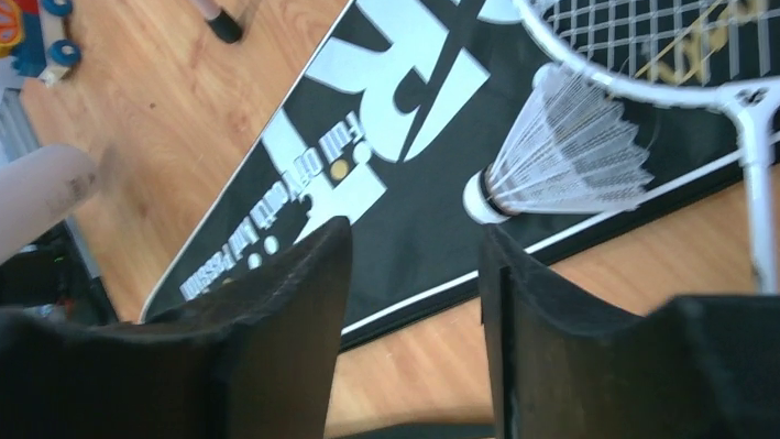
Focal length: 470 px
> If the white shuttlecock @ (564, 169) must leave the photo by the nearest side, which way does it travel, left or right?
Right
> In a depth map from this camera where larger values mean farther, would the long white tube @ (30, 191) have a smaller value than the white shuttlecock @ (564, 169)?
No
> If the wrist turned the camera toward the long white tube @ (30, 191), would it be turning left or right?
Left
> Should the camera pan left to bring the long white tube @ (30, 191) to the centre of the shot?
Yes
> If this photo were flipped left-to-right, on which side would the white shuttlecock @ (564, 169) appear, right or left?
Left
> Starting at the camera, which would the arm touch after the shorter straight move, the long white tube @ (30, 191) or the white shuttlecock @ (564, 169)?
The white shuttlecock
